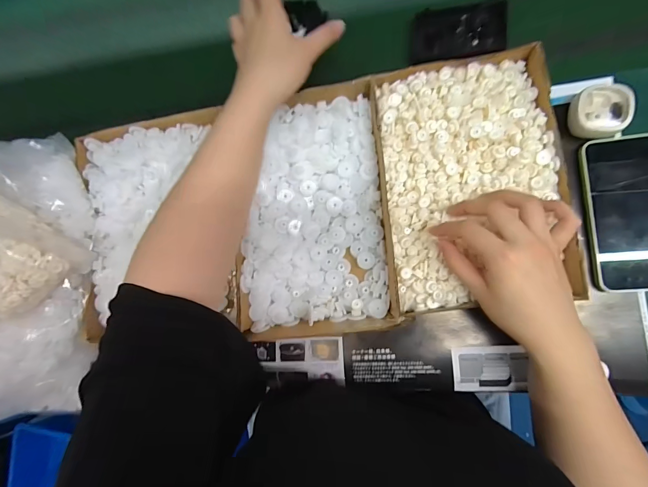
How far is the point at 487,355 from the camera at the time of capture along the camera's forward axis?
0.352 metres

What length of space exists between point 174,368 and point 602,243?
41.8 centimetres

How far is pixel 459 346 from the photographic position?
35.9 cm

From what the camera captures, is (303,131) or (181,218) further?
(303,131)

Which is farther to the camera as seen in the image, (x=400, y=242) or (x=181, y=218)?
(x=400, y=242)

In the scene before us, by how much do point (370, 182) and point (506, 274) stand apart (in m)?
0.171

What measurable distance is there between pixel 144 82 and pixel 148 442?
0.551 meters

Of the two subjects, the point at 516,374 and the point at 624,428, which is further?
the point at 516,374

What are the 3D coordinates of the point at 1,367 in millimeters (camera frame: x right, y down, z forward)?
(-377, 144, 376)

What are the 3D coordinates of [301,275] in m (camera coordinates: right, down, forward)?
(-0.027, 0.037, 0.380)

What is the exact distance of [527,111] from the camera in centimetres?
32.5

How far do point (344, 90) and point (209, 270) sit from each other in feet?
0.780

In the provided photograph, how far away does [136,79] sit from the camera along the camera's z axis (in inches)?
20.87

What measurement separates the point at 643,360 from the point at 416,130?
332 mm

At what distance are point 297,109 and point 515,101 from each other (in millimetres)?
229

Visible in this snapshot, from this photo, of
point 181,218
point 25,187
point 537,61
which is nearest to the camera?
point 181,218

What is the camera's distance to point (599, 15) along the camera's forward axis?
484 mm

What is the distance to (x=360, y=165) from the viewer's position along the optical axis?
0.370 meters

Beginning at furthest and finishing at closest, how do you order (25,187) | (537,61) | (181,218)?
(25,187)
(537,61)
(181,218)

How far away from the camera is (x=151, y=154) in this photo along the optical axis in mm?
386

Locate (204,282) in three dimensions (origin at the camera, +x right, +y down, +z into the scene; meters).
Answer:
(-0.105, 0.034, 0.282)

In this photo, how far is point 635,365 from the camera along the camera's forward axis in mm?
332

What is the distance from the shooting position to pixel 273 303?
1.248 feet
